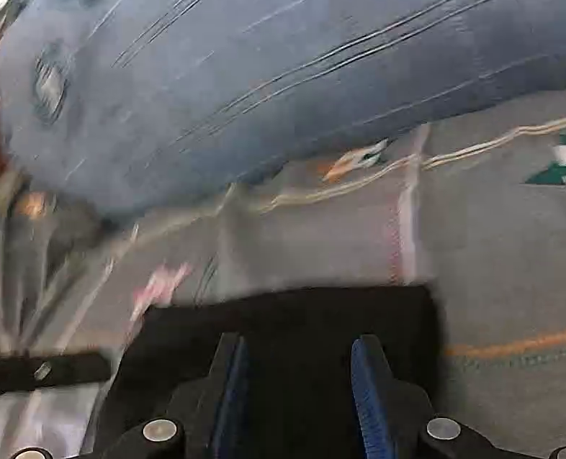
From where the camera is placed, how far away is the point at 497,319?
0.21 metres

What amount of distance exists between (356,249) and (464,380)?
5.44 inches

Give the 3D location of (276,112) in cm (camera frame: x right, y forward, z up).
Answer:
(-0.7, 50.9, 13.7)

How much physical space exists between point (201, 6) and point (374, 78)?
23.4 centimetres

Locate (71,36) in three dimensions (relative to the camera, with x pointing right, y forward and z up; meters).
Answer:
(-0.344, 0.613, 0.312)

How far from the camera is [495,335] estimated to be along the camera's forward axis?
0.20 metres

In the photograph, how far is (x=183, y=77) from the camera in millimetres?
546

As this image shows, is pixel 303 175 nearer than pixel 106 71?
Yes

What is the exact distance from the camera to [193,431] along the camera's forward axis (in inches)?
3.19

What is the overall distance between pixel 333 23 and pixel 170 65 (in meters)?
0.23

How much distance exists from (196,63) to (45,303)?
1.322ft

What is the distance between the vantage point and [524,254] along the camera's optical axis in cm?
22.7

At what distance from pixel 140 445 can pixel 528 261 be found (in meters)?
0.22

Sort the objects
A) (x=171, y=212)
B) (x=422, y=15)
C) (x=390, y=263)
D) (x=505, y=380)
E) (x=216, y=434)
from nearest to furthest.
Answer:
1. (x=216, y=434)
2. (x=505, y=380)
3. (x=390, y=263)
4. (x=422, y=15)
5. (x=171, y=212)

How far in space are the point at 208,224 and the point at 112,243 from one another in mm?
222

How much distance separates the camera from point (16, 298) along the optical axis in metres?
0.60

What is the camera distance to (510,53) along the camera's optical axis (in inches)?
14.46

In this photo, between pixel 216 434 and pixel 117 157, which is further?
pixel 117 157

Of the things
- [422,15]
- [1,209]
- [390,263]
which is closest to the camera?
[390,263]

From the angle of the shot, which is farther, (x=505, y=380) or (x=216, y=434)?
(x=505, y=380)

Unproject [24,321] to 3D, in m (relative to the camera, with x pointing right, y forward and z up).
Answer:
(-0.392, 0.580, -0.139)

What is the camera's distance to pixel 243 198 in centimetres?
48.2

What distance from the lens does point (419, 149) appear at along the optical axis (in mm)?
382
